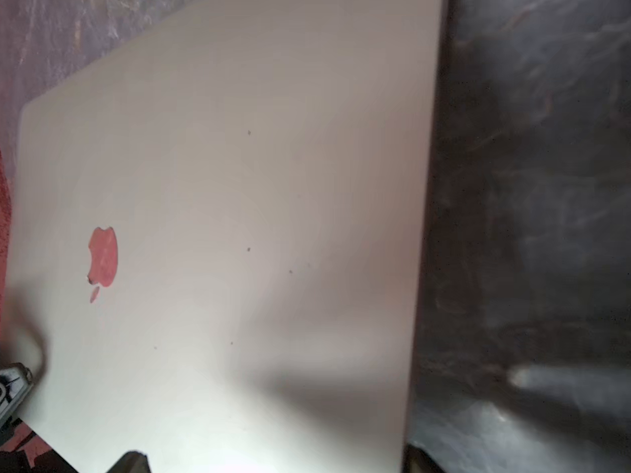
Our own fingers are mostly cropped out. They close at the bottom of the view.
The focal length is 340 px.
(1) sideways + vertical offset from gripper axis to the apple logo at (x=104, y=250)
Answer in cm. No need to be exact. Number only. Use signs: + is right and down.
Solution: -9, -2
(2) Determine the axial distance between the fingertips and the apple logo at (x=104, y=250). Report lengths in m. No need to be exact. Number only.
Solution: 0.10
